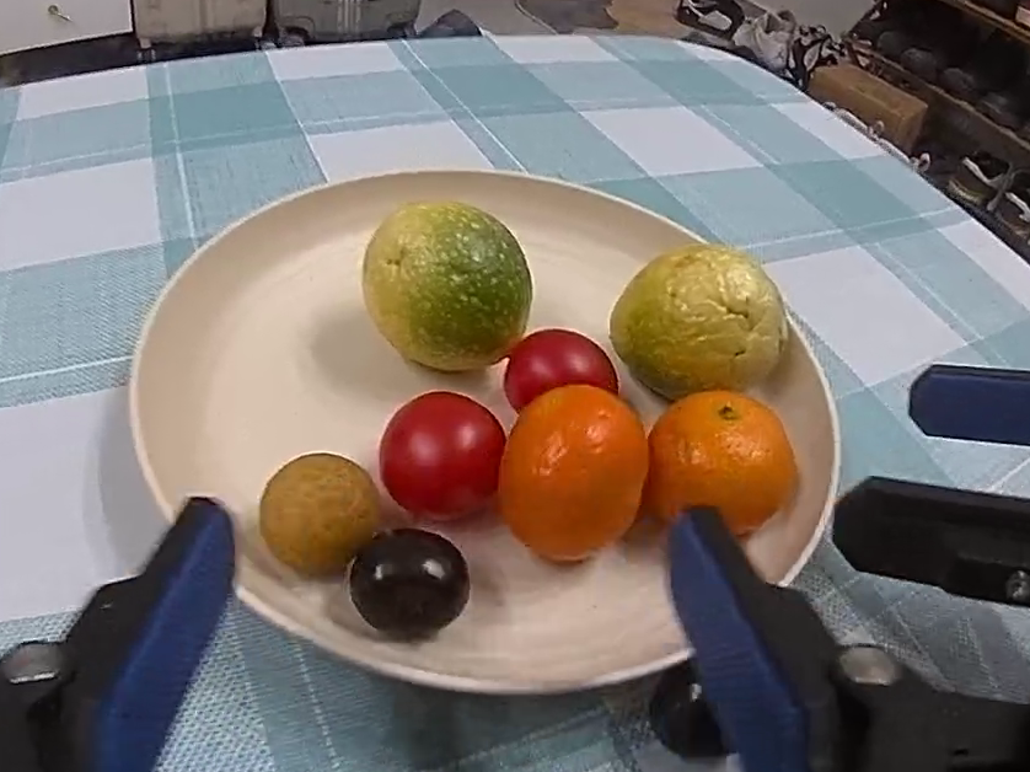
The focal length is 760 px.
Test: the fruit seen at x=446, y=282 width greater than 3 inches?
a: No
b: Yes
a
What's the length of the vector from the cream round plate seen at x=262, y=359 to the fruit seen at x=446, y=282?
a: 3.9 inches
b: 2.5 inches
b
